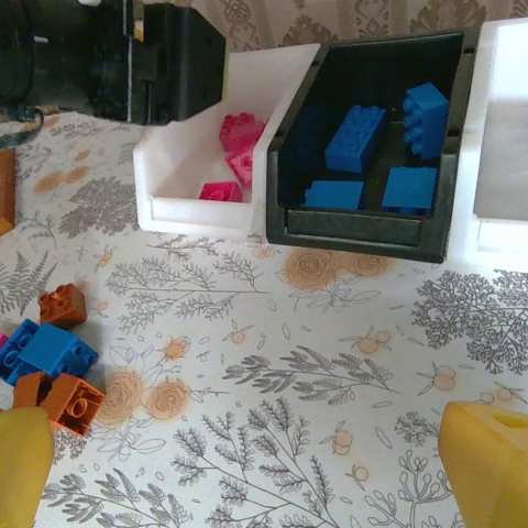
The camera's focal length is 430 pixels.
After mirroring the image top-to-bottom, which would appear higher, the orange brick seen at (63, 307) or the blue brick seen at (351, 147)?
The orange brick.
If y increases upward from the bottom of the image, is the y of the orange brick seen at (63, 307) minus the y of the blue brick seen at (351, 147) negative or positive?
Negative.
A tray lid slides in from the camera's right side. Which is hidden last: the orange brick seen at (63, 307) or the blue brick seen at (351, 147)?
The orange brick.
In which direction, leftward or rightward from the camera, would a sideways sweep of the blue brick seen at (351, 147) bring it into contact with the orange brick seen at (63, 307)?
Leftward.
